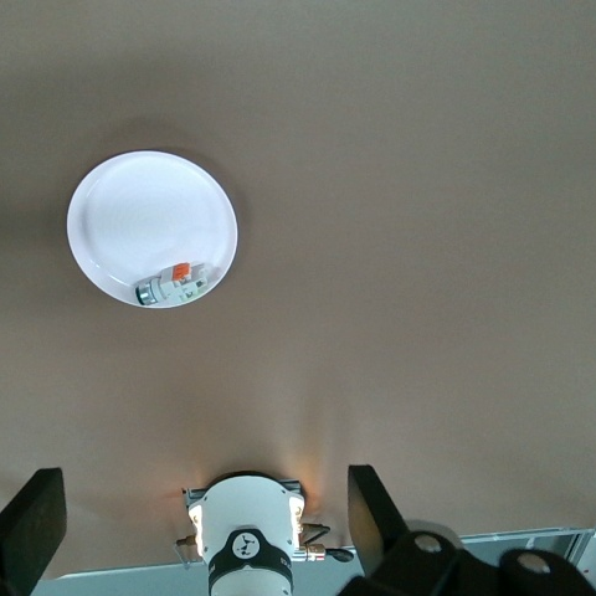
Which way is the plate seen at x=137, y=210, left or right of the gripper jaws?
Left

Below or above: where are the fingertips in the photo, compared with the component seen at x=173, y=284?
Below

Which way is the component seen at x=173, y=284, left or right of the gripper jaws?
Left

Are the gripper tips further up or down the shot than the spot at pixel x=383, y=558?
Up

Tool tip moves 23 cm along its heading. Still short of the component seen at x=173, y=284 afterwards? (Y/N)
Y

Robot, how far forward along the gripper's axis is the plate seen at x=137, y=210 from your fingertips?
0.375 m

